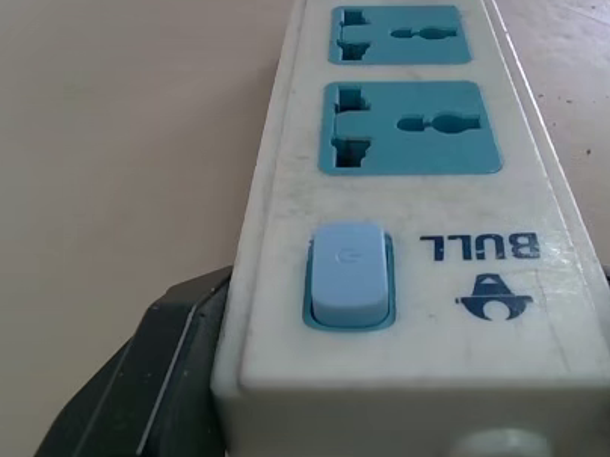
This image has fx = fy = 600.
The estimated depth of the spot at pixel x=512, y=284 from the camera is 8.4 centimetres.
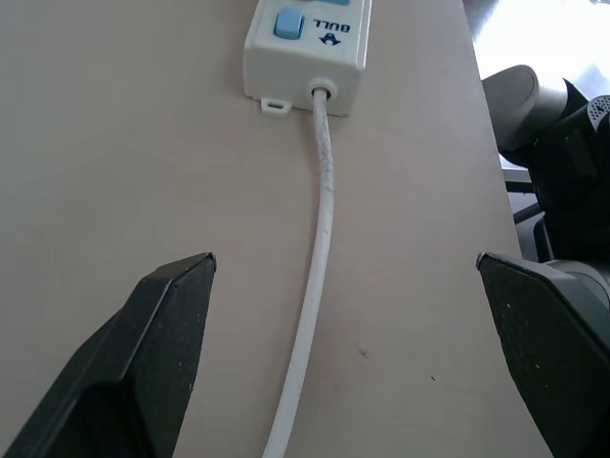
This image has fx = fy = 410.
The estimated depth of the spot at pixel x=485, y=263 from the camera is 9.8 centimetres.
